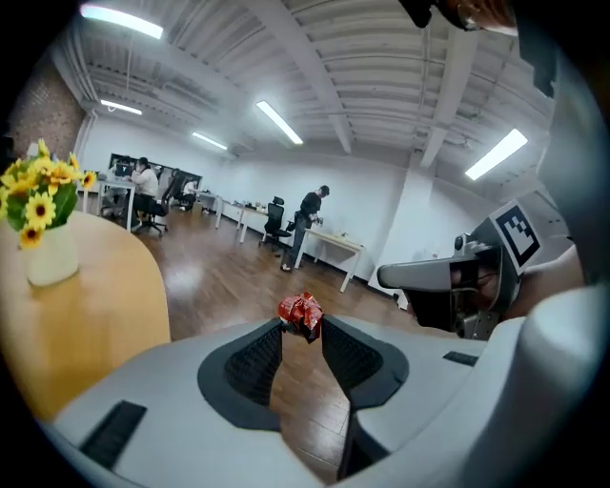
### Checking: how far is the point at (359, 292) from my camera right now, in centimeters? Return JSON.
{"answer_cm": 238.0}

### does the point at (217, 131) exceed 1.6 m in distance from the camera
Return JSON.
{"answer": true}

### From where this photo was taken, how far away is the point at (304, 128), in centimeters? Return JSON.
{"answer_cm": 281.1}

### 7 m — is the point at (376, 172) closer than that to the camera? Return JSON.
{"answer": true}

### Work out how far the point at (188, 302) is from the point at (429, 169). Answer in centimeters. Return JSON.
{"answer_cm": 397.6}

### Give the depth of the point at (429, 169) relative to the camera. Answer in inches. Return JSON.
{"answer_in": 80.7}

